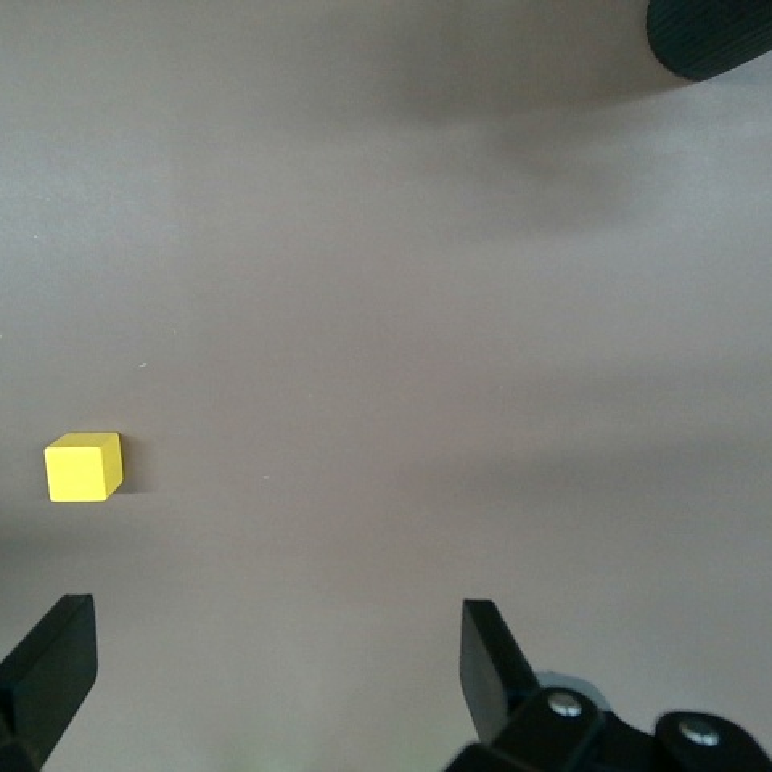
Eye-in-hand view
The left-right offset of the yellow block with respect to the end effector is 191 mm to the left.
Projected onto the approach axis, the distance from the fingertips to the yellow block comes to 363 mm.
